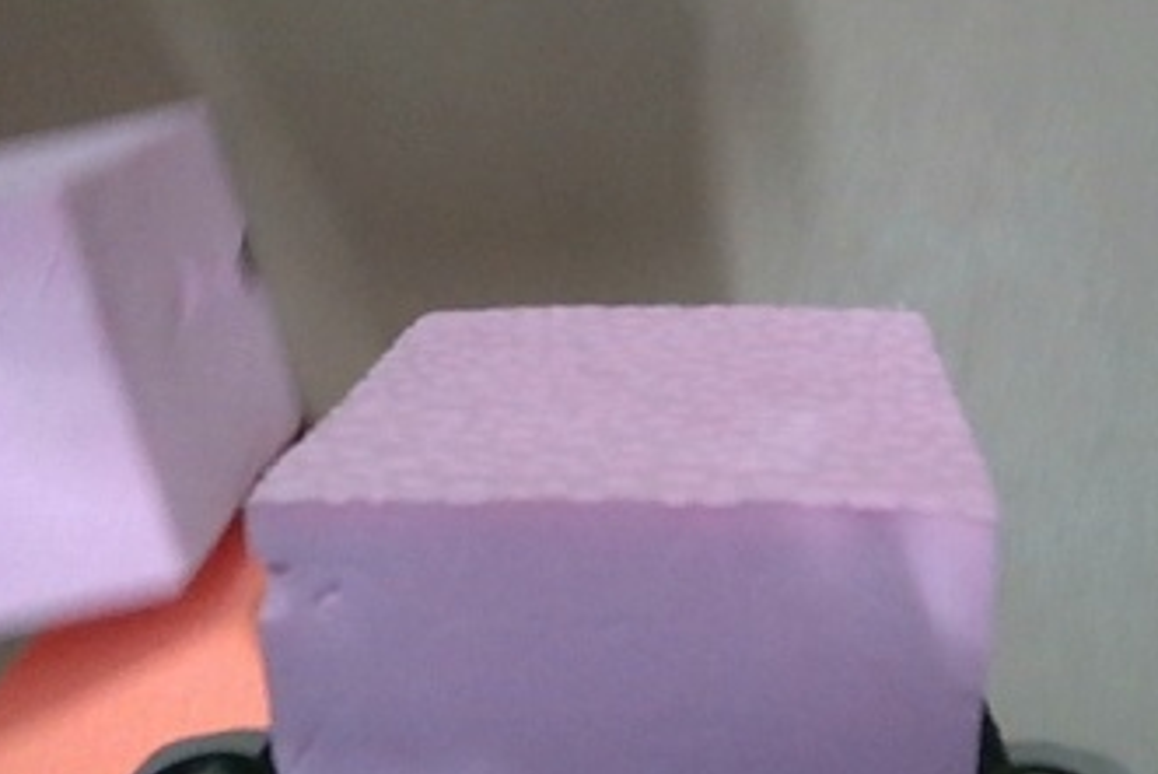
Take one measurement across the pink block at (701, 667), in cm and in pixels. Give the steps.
Real span ≈ 5.8 cm
Edges: (271, 667), (984, 667)
Span in pixels = 984 − 271 = 713 px
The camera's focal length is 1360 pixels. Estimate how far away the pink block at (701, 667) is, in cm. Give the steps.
Distance from the camera = focal length × real span ÷ span in pixels = 1360 × 5.8 ÷ 713 = 11.1 cm
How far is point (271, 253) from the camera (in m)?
0.241
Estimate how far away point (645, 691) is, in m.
0.109
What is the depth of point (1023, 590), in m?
0.263
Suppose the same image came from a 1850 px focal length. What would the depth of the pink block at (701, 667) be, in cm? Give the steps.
Distance from the camera = focal length × real span ÷ span in pixels = 1850 × 5.8 ÷ 713 = 15.0 cm
